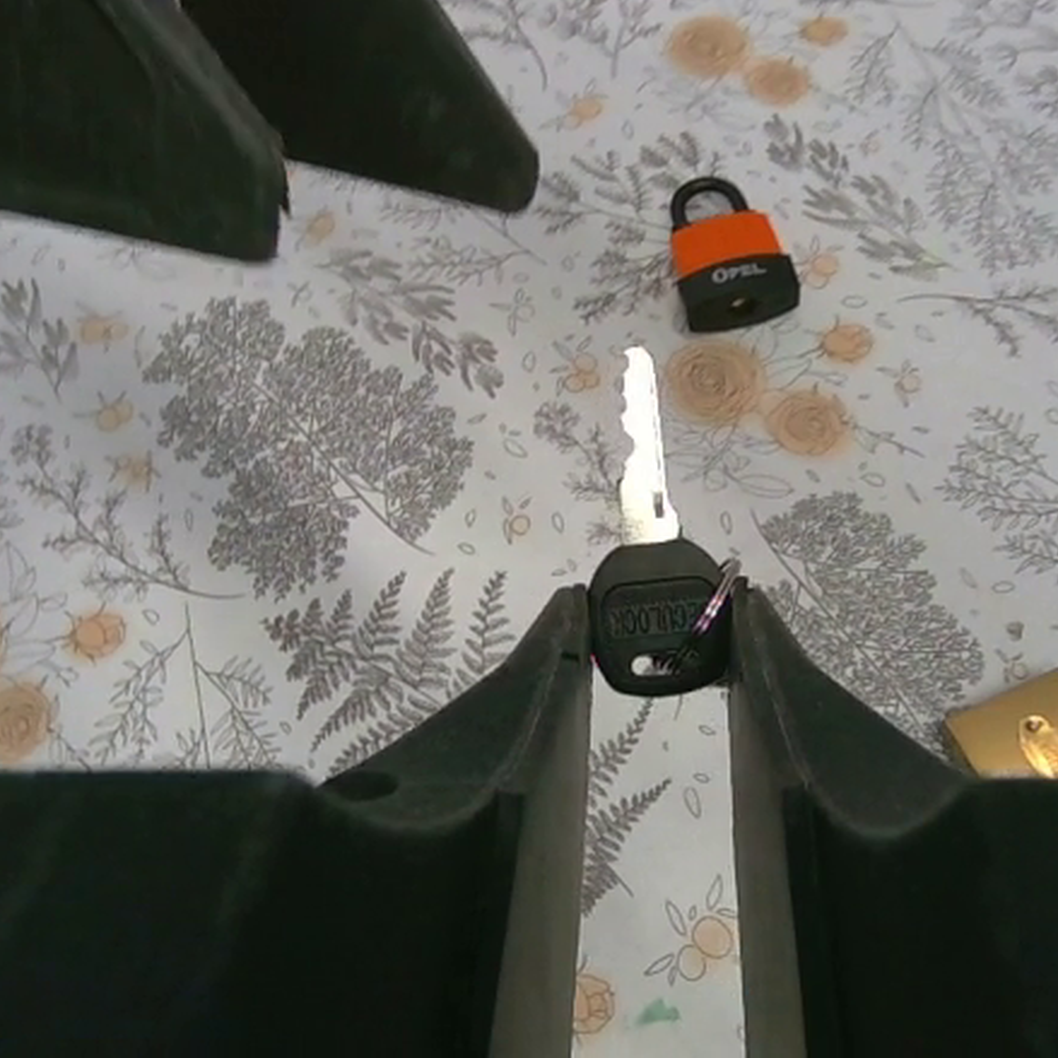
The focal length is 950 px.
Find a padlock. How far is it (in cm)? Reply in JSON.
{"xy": [733, 268], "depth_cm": 36.4}
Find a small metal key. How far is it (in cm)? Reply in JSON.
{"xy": [659, 594], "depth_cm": 14.2}
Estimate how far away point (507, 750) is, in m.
0.09
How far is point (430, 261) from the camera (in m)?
0.41
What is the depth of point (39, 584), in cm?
35.7
